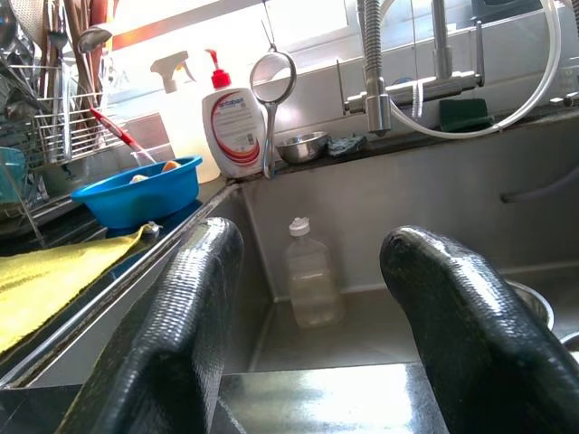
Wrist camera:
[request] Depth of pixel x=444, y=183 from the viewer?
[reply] 51.4 centimeters
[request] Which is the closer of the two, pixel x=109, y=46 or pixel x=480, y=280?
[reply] pixel x=480, y=280
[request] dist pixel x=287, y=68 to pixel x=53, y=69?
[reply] 33.1 centimeters
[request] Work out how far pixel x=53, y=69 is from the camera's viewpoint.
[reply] 49.1 centimeters
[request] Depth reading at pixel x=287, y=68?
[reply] 54.8 centimeters
